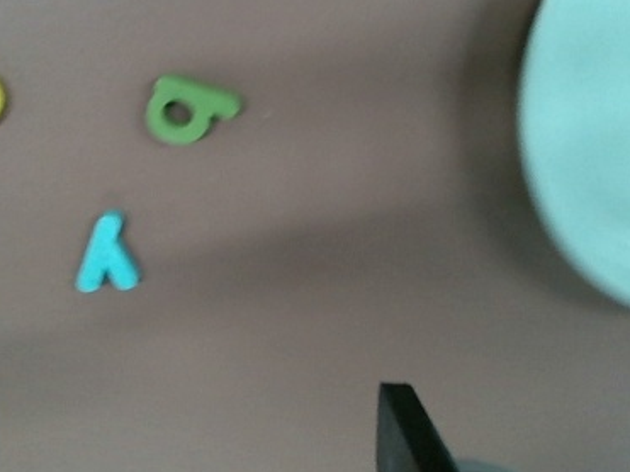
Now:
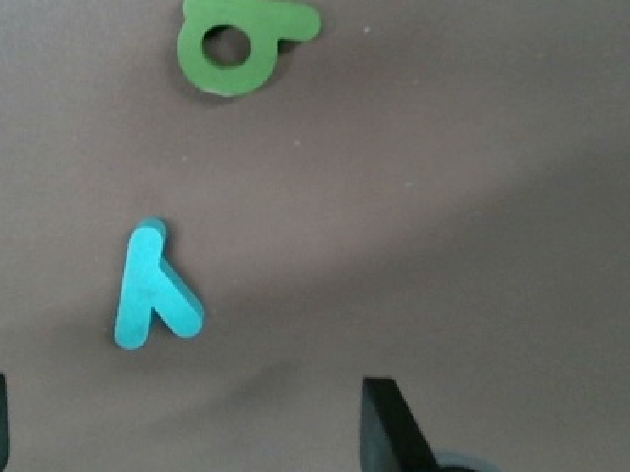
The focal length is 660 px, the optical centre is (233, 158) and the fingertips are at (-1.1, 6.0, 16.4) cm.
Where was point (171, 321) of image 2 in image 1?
[116, 278]
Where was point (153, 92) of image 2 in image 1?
[127, 131]
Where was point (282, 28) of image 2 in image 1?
[215, 107]
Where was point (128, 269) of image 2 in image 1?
[93, 240]
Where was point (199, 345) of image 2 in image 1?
[131, 295]
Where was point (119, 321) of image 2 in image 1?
[81, 273]
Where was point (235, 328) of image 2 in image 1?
[156, 287]
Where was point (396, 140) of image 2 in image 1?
[276, 184]
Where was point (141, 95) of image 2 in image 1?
[119, 132]
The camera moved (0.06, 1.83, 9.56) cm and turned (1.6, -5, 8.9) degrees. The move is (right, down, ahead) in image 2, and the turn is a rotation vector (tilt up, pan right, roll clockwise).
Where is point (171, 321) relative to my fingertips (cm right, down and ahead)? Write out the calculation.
Same point in image 1: (116, 278)
Lens distortion: small
With the camera's turn undone = (116, 278) rotated by (-1.6, 5, -8.9) degrees = (195, 308)
Shift in x = 195 - 171 = 24 px
Pixels from centre = 195 - 233 = -38 px
Depth = (focal length * move right - pixels from centre * move ahead) / shift = (660 * 0.06 - (-38) * 9.56) / 24 = (39.6 - (-363.28)) / 24 = 402.88 / 24 = 16.8 cm
Right of the camera = (x - centre x) * depth / focal length = (171 - 233) * 16.8 / 660 = -1.6 cm
Down from the camera = (y - centre y) * depth / focal length = (321 - 158) * 16.8 / 660 = 4.1 cm
Offset = (right, down, depth) - fingertips = (-1.6, 4.1, 16.8) - (-1.1, 6.0, 16.4) = (-0.5, -1.9, 0.4) cm
Between the fingers? maybe
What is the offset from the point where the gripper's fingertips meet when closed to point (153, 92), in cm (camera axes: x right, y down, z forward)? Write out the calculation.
Same point in image 1: (127, 131)
Lens distortion: small
With the camera's turn undone = (127, 131) rotated by (-1.6, 5, -8.9) degrees = (184, 162)
Shift in y = 162 - 92 = 70 px
Pixels from centre = 162 - 158 = 4 px
Depth = (focal length * move down - pixels from centre * move ahead) / shift = (660 * 1.83 - 4 * 9.56) / 70 = (1207.8 - 38.24) / 70 = 1169.56 / 70 = 16.7 cm
Right of the camera = (x - centre x) * depth / focal length = (153 - 233) * 16.7 / 660 = -2.0 cm
Down from the camera = (y - centre y) * depth / focal length = (92 - 158) * 16.7 / 660 = -1.7 cm
Offset = (right, down, depth) - fingertips = (-2.0, -1.7, 16.7) - (-1.1, 6.0, 16.4) = (-0.9, -7.7, 0.3) cm
Between the fingers? no
